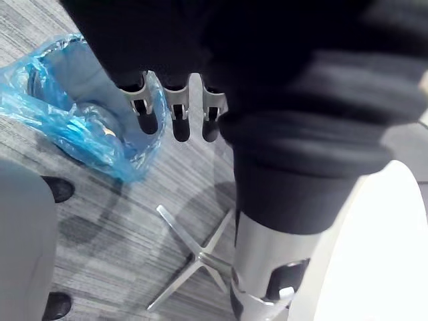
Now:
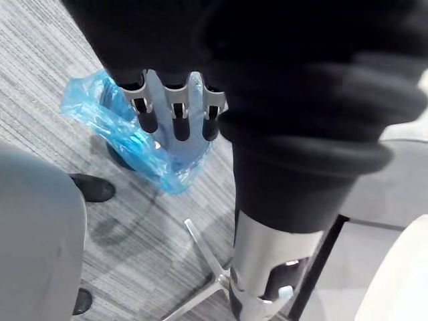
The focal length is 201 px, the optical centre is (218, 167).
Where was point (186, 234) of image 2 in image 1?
[160, 220]
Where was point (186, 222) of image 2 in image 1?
[158, 208]
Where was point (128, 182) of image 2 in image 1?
[87, 177]
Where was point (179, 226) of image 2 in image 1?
[151, 213]
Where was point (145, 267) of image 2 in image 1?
[122, 259]
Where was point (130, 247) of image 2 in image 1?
[102, 242]
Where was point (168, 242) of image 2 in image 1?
[143, 231]
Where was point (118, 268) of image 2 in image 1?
[93, 266]
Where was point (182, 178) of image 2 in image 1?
[138, 163]
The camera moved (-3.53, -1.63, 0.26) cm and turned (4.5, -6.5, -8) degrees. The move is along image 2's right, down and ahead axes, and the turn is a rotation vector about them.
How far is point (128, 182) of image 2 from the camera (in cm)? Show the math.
In image 1: (87, 177)
Lens distortion: small
Corrected for the turn = (87, 177) rotated by (-4.5, 6.5, 8) degrees = (116, 176)
Shift in x = 116 − 128 = -12 px
Pixels from centre = 116 − 218 = -102 px
Depth = (focal length × move right − pixels from centre × move ahead) / shift = (201 × (-3.53) − (-102) × 0.26) / (-12) = (-709.53 − (-26.52)) / (-12) = -683.01 / (-12) = 56.9 cm
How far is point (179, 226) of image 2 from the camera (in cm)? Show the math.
In image 1: (151, 213)
Lens distortion: small
Corrected for the turn = (151, 213) rotated by (-4.5, 6.5, 8) degrees = (168, 220)
Shift in x = 168 − 179 = -11 px
Pixels from centre = 168 − 218 = -50 px
Depth = (focal length × move right − pixels from centre × move ahead) / shift = (201 × (-3.53) − (-50) × 0.26) / (-11) = (-709.53 − (-13)) / (-11) = -696.53 / (-11) = 63.3 cm
